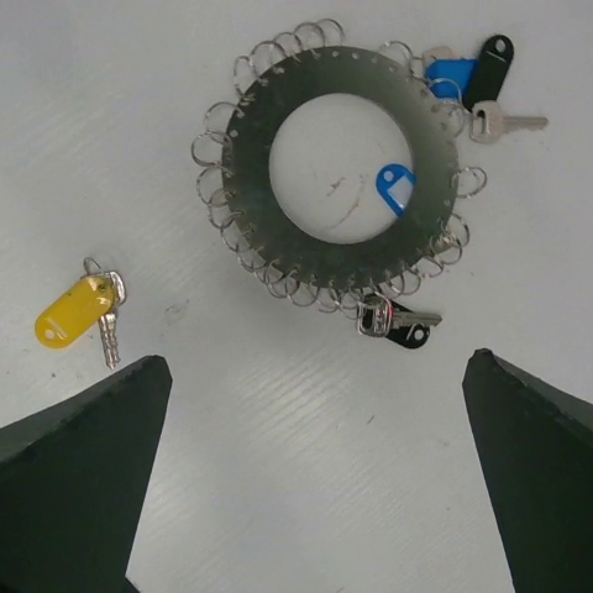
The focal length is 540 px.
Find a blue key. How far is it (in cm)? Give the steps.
Position in the image: (449, 74)
Edge pixels: (426, 79), (468, 79)
Apparent span = 468 - 426 = 42 px
Physical span ≈ 2.6 cm
Depth = focal length × physical span / apparent span = 540 × 2.6 / 42 = 33.4 cm
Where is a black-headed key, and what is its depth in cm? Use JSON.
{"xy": [397, 324], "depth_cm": 32.3}
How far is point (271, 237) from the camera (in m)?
0.31
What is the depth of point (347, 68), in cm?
30.7
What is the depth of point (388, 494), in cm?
33.0
